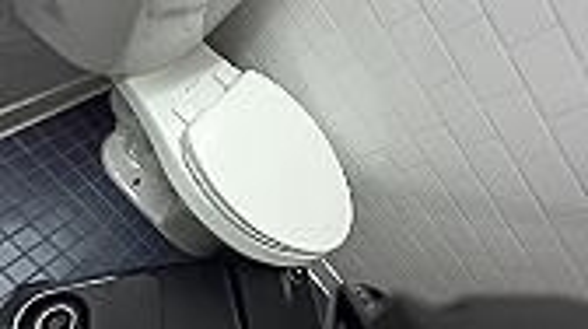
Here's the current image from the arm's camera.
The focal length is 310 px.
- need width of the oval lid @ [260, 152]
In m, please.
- 0.415 metres
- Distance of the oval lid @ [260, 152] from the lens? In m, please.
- 0.656 metres
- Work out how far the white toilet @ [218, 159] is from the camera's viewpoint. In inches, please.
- 23.0 inches
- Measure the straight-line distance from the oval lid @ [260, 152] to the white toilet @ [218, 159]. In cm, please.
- 10.3 centimetres
